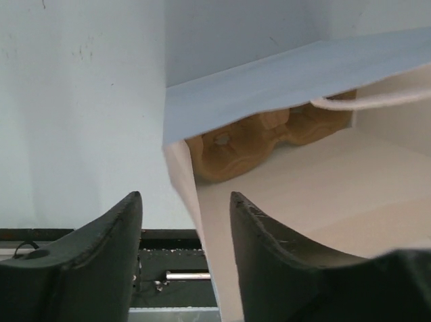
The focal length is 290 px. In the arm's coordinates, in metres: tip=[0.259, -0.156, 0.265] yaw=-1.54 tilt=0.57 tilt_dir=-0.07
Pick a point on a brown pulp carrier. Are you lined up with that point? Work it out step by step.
Brown pulp carrier: pixel (244, 138)
Spot straight below the gripper: (174, 117)
Offset right in the picture: about 0.081 m
Offset up in the picture: about -0.018 m
Picture right, in the arm's axes = (cos(yaw), sin(yaw)) = (cos(-1.54), sin(-1.54)) = (0.031, -1.000)
Picture up, in the arm's axes = (-sin(yaw), cos(yaw)) = (1.000, 0.031)
Move = offset right * picture right + offset up * picture up = 0.081 * (0.031, -1.000) + (-0.018) * (1.000, 0.031) = (-0.015, -0.082) m
Target = tip + move = (0.259, -0.156) + (-0.015, -0.082) = (0.244, -0.238) m
Length of the move = sqrt((-0.015)^2 + (-0.082)^2) = 0.083 m
Lined up (within 0.02 m)? 0.083 >= 0.02, so no
